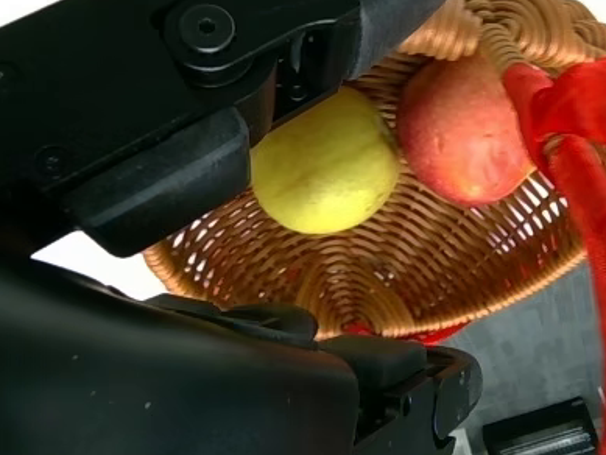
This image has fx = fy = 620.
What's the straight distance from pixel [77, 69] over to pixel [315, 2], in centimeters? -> Somewhere around 3.3 centimeters.
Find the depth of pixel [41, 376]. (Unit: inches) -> It's about 2.3 inches away.
